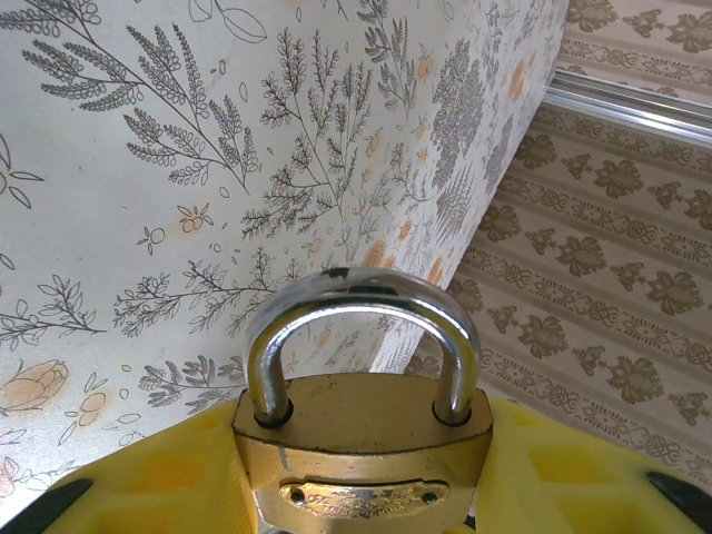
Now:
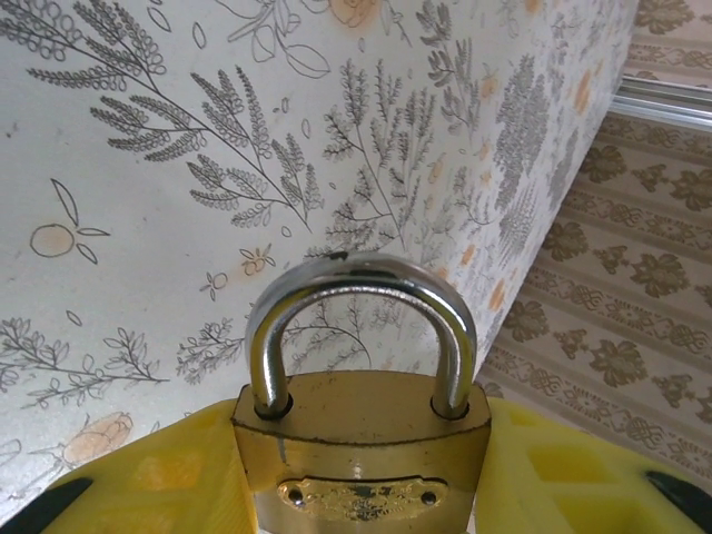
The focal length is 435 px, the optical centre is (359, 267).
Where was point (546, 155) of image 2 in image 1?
[482, 138]
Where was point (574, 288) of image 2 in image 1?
[507, 268]
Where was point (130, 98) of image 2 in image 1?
[64, 45]
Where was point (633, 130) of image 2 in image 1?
[564, 121]
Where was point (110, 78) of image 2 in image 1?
[43, 22]
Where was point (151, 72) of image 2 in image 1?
[86, 21]
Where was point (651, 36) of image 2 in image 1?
[580, 32]
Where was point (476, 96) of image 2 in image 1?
[413, 75]
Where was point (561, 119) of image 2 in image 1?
[496, 105]
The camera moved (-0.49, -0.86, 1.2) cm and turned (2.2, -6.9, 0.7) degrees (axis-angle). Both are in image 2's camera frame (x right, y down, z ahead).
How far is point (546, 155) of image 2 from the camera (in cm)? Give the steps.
Match in image 1: (482, 138)
Lens distortion: small
Without the rotation = (482, 138) rotated by (-2.2, 6.9, -0.7) degrees = (538, 149)
Disparity in x = 538 - 546 = -8 px, too small to triangulate
Depth ~ 44.1 cm
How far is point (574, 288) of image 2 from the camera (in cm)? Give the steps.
Match in image 1: (507, 268)
Lens distortion: small
Without the rotation = (507, 268) rotated by (-2.2, 6.9, -0.7) degrees = (569, 283)
Disparity in x = 569 - 574 = -5 px, too small to triangulate
Depth ~ 65.6 cm
